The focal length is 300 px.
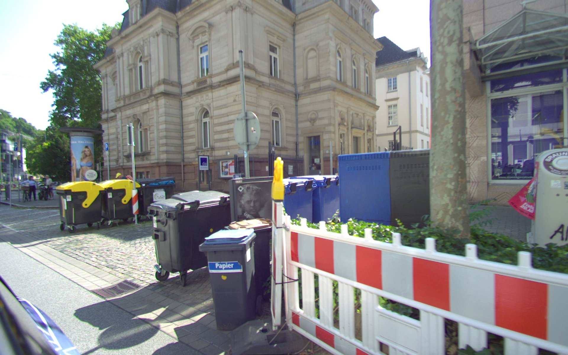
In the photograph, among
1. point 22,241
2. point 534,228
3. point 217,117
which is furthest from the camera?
point 217,117

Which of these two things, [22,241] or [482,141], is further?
[482,141]

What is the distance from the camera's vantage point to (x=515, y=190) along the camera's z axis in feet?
28.0

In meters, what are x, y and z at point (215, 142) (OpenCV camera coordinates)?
(-4.05, -2.09, 18.74)

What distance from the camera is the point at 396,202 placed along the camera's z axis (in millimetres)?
5132

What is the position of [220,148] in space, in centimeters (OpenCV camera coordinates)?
(-368, -168, 1846)

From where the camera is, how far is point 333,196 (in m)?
7.08

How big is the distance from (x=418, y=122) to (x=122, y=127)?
34.0 metres

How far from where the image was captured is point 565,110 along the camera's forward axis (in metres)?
8.41

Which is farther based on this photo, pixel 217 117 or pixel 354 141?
pixel 354 141

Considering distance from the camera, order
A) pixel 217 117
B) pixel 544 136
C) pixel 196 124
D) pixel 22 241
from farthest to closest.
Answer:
pixel 196 124, pixel 217 117, pixel 544 136, pixel 22 241

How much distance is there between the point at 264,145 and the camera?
1878cm

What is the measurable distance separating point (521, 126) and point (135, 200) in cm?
1223

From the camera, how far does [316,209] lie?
678 centimetres

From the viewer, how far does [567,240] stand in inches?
150

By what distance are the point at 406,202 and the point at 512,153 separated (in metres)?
6.54

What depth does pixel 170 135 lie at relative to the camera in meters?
20.3

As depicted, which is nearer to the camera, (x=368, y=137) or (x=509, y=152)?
(x=509, y=152)

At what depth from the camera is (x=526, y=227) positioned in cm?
578

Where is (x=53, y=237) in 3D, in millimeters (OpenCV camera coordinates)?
(-6182, 1629, 8084)

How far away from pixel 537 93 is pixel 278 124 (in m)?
14.1

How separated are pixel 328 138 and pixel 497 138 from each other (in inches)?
441

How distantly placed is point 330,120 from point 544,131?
12.3 m
